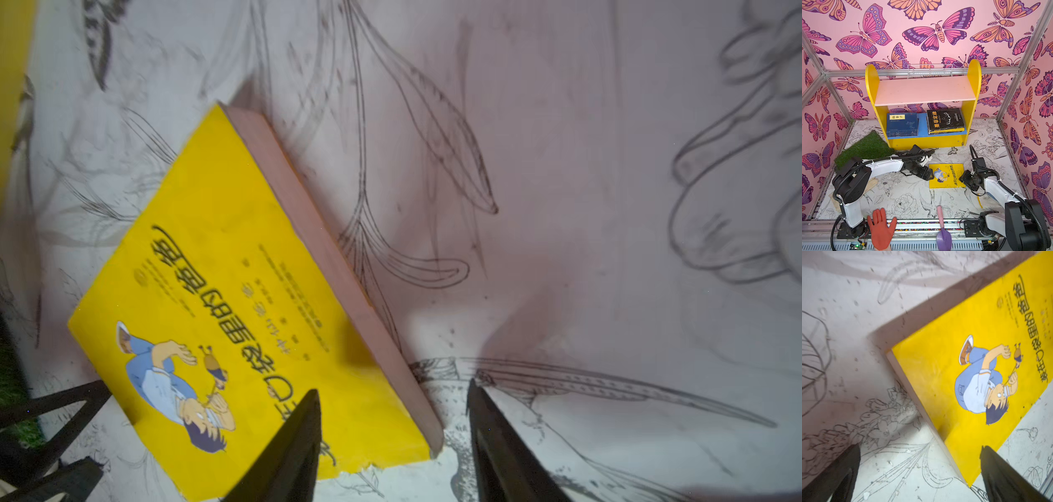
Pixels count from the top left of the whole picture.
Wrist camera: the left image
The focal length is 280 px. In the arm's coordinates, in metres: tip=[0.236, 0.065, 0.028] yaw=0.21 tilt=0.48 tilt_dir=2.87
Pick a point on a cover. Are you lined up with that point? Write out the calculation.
Cover: pixel (242, 304)
Where the gripper would land: (403, 382)
Error right in the image ≈ -0.072 m
Error up in the image ≈ 0.019 m
Image right, in the arm's axes = (cos(yaw), sin(yaw)) = (cos(0.21), sin(0.21)) = (0.978, 0.208)
Image up, in the arm's axes = (-sin(yaw), cos(yaw)) = (-0.208, 0.978)
Move = error right × image right + error up × image up = -0.072 × (0.978, 0.208) + 0.019 × (-0.208, 0.978) = (-0.074, 0.004) m
Goal = tip + move = (0.236, 0.065) + (-0.074, 0.004) = (0.162, 0.069) m
Distance to move = √((-0.074)² + 0.004²) = 0.074 m
Lined up (within 0.02 m)? 0.074 ≥ 0.02, so no
